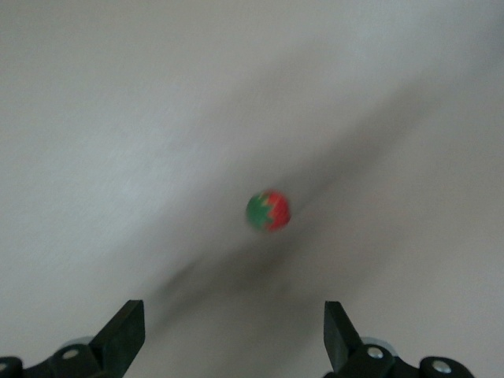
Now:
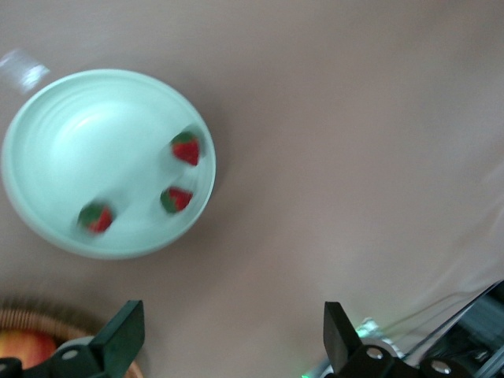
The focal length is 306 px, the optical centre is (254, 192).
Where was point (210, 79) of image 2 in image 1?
out of view
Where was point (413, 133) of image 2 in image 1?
out of view
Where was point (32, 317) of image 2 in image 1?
out of view
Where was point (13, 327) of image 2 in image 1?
out of view
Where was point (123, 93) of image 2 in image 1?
out of view
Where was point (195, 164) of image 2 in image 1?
out of view
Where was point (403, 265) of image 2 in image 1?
out of view
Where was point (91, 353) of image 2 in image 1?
on the gripper
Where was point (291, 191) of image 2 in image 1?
out of view
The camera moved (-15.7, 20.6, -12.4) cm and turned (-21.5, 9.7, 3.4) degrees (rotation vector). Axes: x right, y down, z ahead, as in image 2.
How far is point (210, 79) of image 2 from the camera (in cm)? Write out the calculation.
Match in image 1: out of view, so can't triangulate
Depth ≈ 33.9 cm
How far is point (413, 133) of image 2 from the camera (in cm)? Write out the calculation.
Match in image 1: out of view, so can't triangulate
Depth ≈ 47.8 cm
